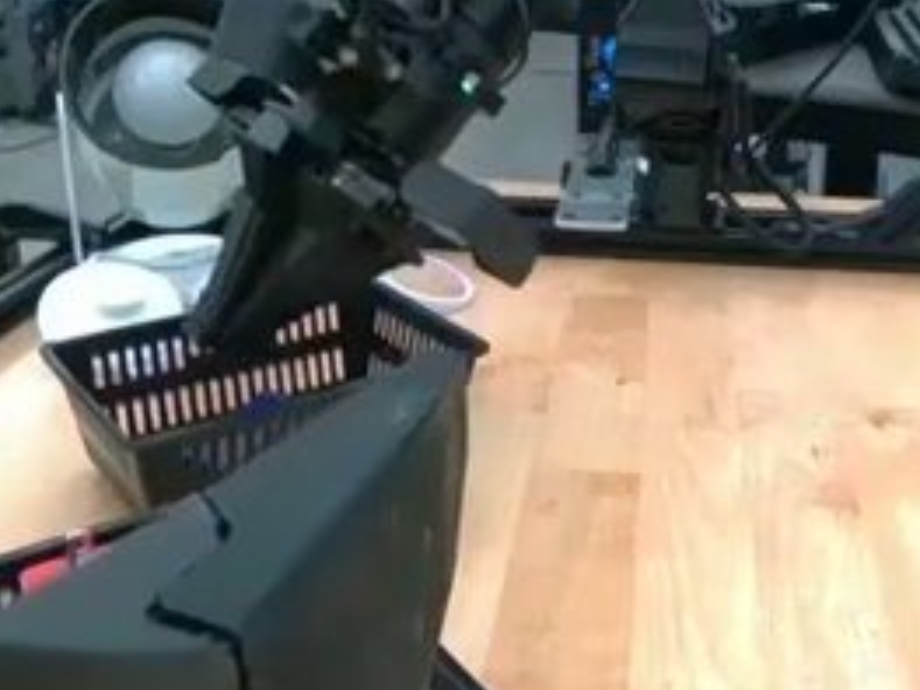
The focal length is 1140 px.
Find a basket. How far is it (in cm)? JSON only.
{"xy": [348, 337], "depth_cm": 55.9}
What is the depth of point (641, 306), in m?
0.69
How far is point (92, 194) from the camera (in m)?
0.70
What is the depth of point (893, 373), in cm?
61.2
